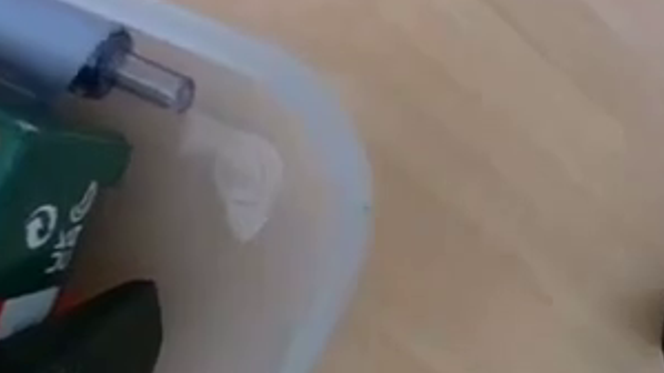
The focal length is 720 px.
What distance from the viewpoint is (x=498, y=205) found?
0.345 ft

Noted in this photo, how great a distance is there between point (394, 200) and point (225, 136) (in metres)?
0.03

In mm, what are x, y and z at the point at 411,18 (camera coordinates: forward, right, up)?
(102, 11, 24)

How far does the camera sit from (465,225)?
0.348 feet

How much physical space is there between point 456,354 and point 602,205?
0.03m

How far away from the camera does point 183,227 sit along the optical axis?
107 mm

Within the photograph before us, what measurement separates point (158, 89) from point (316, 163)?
24 mm

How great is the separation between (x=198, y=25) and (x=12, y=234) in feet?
0.15

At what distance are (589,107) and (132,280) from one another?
0.238 feet

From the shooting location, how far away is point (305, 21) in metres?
0.10

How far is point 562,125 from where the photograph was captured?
0.10m

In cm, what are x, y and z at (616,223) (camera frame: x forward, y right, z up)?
(10.5, 4.2, -0.5)

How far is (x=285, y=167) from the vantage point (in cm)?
10.5

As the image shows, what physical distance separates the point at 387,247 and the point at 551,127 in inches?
1.16

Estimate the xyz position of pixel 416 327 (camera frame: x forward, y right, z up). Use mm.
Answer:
(109, 13, -22)

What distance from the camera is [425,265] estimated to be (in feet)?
0.35

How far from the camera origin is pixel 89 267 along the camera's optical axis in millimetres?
110

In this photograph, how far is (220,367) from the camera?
4.42 inches
